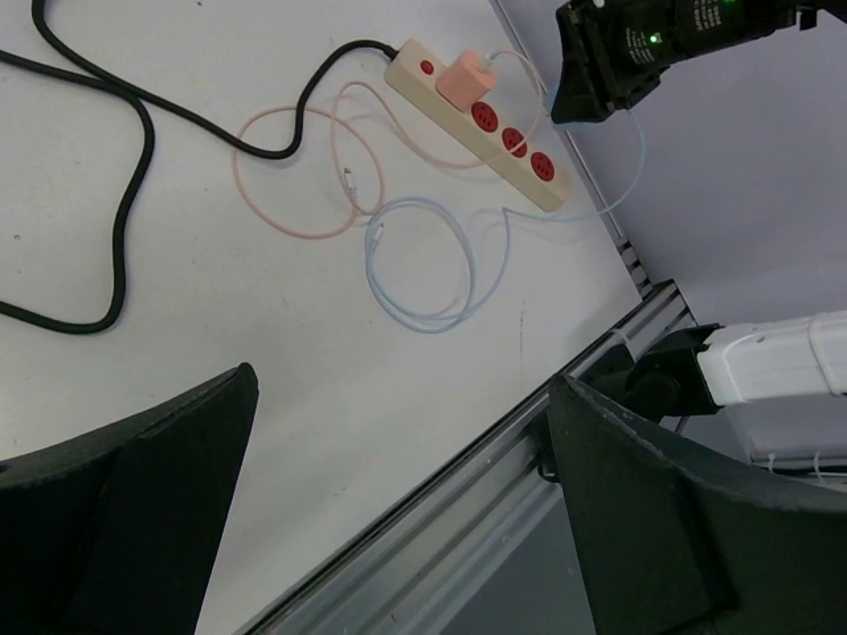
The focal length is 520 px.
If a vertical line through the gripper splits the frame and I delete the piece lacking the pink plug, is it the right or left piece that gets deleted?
left

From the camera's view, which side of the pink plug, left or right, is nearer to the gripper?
left

